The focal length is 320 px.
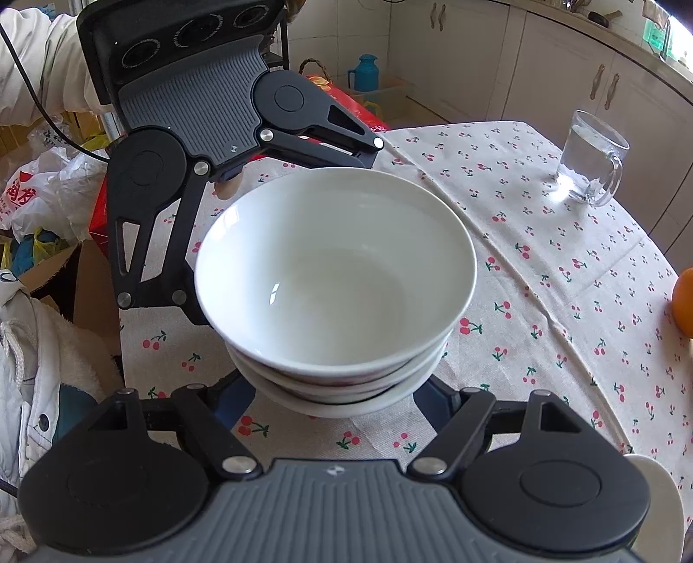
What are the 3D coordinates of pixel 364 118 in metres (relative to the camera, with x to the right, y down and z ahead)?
(0.043, -0.267, 0.427)

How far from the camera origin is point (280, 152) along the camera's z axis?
0.159 meters

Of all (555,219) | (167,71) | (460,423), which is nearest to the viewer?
(460,423)

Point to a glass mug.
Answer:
(591,160)

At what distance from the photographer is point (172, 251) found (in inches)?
5.30

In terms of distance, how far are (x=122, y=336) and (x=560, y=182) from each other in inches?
18.84

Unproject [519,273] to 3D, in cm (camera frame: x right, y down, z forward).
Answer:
(15.0, -2.0, 23.2)

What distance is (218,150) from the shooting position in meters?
0.139

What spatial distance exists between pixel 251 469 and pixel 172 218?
272mm

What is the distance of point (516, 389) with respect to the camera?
0.589ft

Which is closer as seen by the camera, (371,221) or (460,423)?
(460,423)

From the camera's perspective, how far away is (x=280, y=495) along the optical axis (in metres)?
0.046

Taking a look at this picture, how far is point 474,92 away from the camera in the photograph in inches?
43.12

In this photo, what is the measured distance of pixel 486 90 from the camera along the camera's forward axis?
1031 mm

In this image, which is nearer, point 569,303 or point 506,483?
point 506,483

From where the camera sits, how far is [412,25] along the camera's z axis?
1148 mm

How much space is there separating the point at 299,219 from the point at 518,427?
12.4cm

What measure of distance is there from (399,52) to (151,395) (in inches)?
73.86
